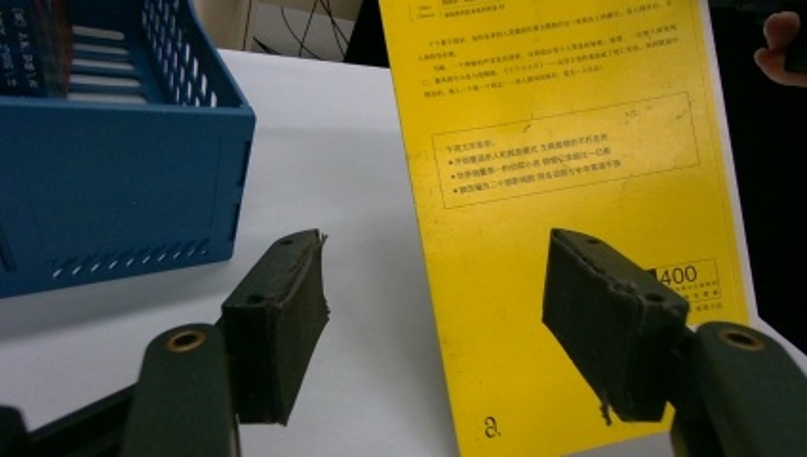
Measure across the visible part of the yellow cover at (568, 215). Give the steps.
Real size ≈ 14.3 cm
Endpoints: (421, 235), (727, 194)
Apparent size = √((727 − 421)² + (235 − 194)²) = 309 px
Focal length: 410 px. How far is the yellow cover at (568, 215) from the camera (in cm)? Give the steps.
Depth = focal length × real size / apparent size = 410 × 14.3 / 309 = 19.0 cm
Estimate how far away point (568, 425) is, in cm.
19.4
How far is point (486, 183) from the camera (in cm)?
19.1
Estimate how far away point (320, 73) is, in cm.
43.5
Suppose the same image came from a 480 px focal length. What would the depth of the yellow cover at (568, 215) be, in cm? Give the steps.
Depth = focal length × real size / apparent size = 480 × 14.3 / 309 = 22.2 cm
